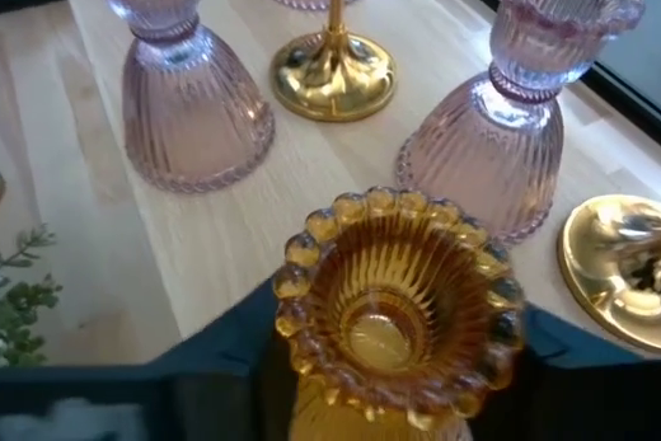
Counting only the direction the gripper points, the slim brass candle stick holder at pixel <648, 270> is ahead of the jaw tips by 3.5 centimeters.
Compared with the fingertips, the slim brass candle stick holder at pixel <648, 270> sits off to the side by 10.2 centimeters right.
